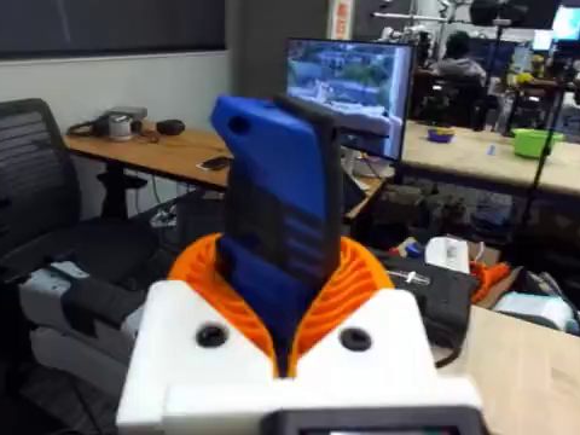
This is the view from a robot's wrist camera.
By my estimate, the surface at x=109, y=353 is 0.45 m from the camera.
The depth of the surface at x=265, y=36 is 2.69 m.
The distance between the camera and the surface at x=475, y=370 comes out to 0.68 m.
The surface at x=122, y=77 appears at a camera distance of 2.24 m.
